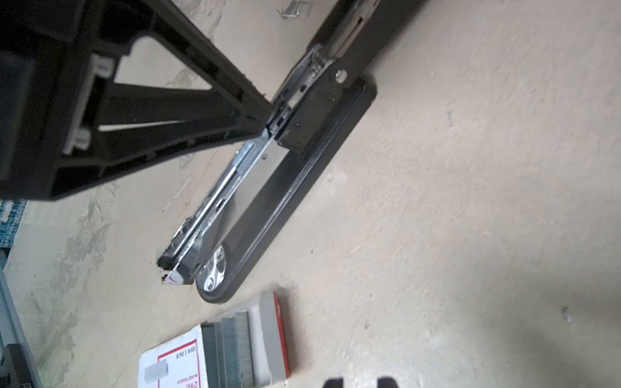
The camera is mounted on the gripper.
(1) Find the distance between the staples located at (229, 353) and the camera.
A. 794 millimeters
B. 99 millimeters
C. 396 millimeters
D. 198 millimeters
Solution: D. 198 millimeters
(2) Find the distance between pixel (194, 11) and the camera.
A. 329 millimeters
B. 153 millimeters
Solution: A. 329 millimeters
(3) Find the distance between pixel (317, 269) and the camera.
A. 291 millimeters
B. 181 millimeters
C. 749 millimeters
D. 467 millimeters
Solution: B. 181 millimeters
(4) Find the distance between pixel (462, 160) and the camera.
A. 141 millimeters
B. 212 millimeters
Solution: A. 141 millimeters
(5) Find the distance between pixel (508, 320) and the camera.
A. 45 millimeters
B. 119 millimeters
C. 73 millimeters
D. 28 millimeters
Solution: B. 119 millimeters
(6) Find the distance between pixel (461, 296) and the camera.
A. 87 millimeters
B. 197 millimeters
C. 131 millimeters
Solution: C. 131 millimeters
